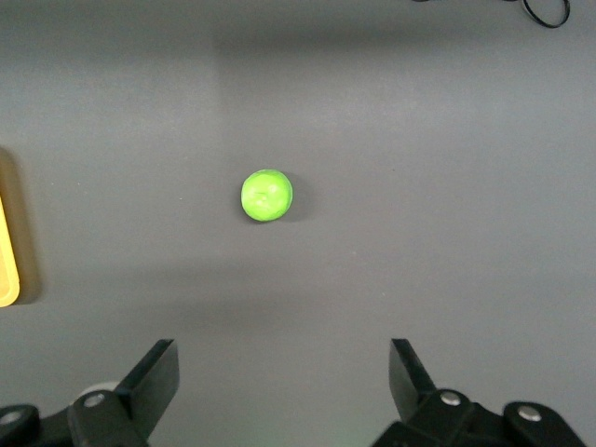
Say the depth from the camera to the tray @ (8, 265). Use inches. About 22.5 inches
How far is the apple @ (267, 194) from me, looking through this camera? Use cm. About 50.2 centimetres
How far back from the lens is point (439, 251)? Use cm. About 58.8 centimetres
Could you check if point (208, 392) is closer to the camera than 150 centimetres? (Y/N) Y
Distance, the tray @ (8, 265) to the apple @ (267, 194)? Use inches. About 17.4 inches
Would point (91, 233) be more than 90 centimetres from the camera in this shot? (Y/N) N
